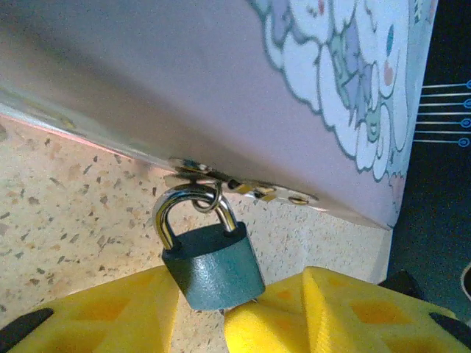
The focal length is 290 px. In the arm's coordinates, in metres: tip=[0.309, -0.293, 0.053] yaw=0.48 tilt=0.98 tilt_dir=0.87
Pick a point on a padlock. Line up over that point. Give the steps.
Padlock: at (213, 268)
Where the gripper would land: (159, 250)
Gap right in the picture ~ -0.014 m (measured parallel to the ground, though from here the point appears right of the landing spot)
Gap up in the picture ~ 0.011 m (measured parallel to the ground, though from here the point appears below the landing spot)
Picture right, in the arm's axes = (cos(yaw), sin(yaw)) = (cos(0.48), sin(0.48)) = (0.887, 0.462)
Picture up, in the arm's axes = (-sin(yaw), cos(yaw)) = (-0.462, 0.887)
Move = gap right * picture right + gap up * picture up = -0.014 * (0.887, 0.462) + 0.011 * (-0.462, 0.887) = (-0.018, 0.003) m
Goal = tip + move = (0.309, -0.293) + (-0.018, 0.003) = (0.291, -0.290) m
Length of the move = sqrt((-0.018)**2 + 0.003**2) = 0.018 m
Lined up before the move (within 0.02 m)? 0.018 < 0.02, so yes
